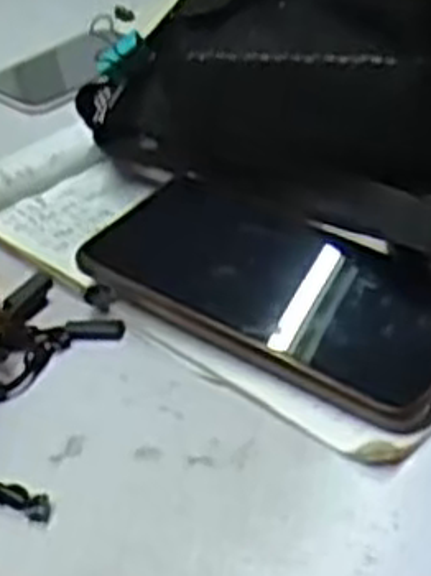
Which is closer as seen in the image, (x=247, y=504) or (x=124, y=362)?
(x=247, y=504)

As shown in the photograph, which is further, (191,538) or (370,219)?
(370,219)

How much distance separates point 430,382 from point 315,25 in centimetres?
16.7

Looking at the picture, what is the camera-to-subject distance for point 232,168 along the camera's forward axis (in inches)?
18.96

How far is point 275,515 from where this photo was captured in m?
0.355

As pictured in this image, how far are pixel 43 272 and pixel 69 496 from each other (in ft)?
0.445

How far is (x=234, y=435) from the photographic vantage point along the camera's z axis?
38.7 cm

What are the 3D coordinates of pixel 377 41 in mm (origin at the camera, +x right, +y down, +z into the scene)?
(69, -104, 451)

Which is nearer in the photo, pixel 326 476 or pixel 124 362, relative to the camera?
pixel 326 476

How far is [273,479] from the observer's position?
0.367 m

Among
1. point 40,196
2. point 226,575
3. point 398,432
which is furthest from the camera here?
point 40,196

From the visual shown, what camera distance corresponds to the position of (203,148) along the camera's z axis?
48.7cm

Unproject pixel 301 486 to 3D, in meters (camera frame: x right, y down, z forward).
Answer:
(0.029, 0.067, 0.363)

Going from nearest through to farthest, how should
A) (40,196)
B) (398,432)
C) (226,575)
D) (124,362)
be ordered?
(226,575) < (398,432) < (124,362) < (40,196)

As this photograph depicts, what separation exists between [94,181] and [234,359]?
0.165 m

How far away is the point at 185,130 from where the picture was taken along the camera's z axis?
0.493 metres

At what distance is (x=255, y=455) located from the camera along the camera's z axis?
1.237 feet

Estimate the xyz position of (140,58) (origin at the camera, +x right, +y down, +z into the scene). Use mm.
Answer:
(-36, -110, 515)

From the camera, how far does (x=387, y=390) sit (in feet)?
1.255

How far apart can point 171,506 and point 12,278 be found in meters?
0.167

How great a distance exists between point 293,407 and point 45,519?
96 millimetres

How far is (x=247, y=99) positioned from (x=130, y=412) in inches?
6.25

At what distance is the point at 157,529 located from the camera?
35.6cm
